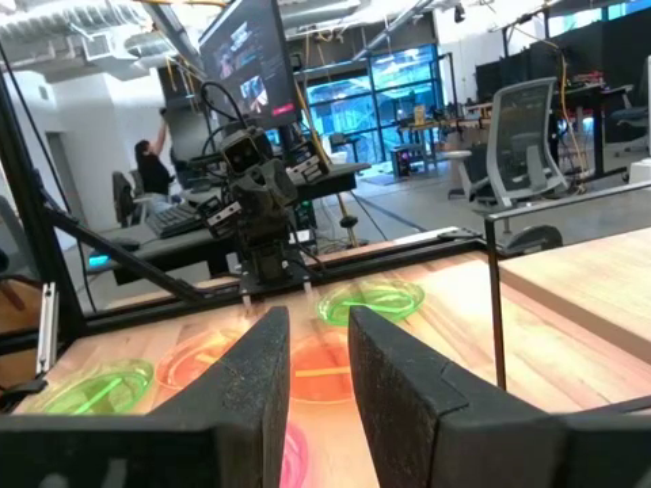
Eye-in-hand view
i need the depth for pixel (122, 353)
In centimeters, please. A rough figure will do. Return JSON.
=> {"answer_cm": 63}
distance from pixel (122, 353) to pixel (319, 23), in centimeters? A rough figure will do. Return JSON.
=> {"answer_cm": 550}
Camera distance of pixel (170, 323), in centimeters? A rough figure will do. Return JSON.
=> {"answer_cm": 71}
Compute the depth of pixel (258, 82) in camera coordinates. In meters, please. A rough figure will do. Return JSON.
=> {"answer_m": 1.19}
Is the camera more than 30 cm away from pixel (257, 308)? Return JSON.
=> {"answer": true}
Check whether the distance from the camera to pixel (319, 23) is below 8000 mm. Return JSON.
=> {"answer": true}
